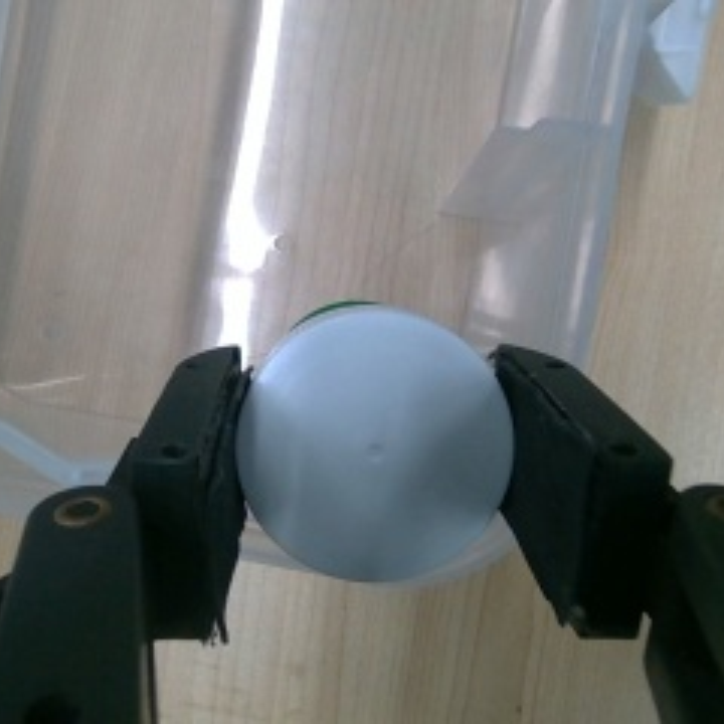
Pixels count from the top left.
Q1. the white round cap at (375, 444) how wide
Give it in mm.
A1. 39

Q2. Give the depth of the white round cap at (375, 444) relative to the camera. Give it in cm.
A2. 9.0

